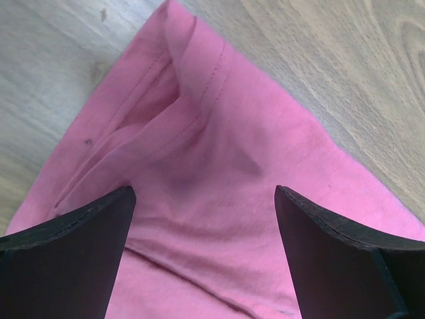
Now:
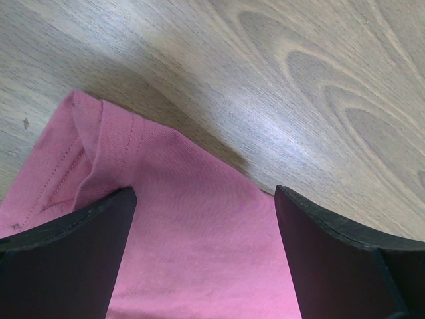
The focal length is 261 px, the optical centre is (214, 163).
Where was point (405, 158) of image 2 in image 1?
out of view
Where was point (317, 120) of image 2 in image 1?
[389, 60]
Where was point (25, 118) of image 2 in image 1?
[104, 9]
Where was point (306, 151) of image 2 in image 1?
[372, 94]
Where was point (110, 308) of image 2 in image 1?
[153, 240]
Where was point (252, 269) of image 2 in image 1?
hidden
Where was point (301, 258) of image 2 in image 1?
on the gripper
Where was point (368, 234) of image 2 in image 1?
on the gripper
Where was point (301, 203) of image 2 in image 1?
on the gripper
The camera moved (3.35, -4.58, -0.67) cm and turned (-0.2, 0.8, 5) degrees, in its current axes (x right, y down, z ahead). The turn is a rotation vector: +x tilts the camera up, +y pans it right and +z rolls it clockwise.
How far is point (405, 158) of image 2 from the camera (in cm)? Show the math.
Same point in image 1: out of view, so can't triangulate
Depth ≈ 19.7 cm
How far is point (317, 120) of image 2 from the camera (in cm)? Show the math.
Same point in image 1: (389, 60)
Lens distortion: small
Corrected for the turn = (389, 60) rotated by (0.2, -0.8, -5) degrees = (374, 45)
Parallax in y = 45 - 120 = -75 px
Pixels from centre = 45 - 163 = -118 px
Depth = (focal length × move down - pixels from centre × move ahead) / parallax = (261 × (-4.58) - (-118) × (-0.67)) / (-75) = (-1195.38 - 79.06) / (-75) = -1274.44 / (-75) = 17.0 cm
